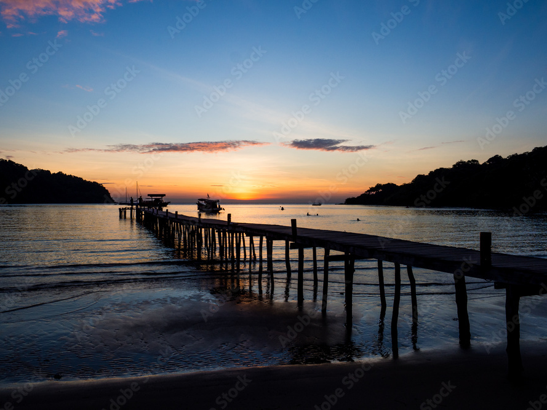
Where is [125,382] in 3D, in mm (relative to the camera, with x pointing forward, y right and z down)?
(5371, -2283, 2736)

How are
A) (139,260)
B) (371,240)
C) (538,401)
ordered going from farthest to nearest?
(139,260) > (371,240) > (538,401)

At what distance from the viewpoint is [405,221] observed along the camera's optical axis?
61.6 m

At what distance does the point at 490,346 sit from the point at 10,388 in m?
8.57

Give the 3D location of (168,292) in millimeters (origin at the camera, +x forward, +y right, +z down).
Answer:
(12853, -3845, 3212)

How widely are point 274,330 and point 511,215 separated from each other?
79.0 meters

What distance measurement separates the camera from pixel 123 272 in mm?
17150

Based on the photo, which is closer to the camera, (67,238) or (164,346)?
(164,346)

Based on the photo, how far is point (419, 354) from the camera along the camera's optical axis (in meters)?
6.82

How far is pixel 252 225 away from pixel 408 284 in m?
7.09

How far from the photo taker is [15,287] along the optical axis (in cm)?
1379

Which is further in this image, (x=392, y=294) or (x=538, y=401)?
(x=392, y=294)

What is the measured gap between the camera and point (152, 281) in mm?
14941

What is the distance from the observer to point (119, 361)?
6502 mm

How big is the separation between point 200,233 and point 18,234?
22.6 m

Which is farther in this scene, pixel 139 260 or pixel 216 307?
pixel 139 260

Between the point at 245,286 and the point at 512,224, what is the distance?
47907mm

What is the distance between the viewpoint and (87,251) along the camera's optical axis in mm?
24770

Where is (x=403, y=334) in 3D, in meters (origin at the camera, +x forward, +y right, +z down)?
(8.15, 2.98, 2.96)

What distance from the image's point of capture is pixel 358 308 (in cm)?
1061

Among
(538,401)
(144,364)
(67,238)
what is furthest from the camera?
(67,238)

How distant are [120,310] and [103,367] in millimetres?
4427

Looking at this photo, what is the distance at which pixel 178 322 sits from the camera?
9.06 m
